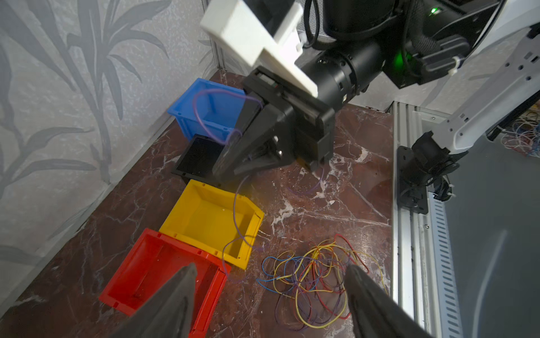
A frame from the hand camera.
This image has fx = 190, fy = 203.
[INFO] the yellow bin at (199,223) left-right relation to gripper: left
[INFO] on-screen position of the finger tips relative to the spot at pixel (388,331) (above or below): above
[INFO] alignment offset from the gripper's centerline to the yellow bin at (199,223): left 168 mm, then down 232 mm
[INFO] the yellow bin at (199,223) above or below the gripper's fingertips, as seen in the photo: above
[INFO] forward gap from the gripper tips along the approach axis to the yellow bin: 290 mm
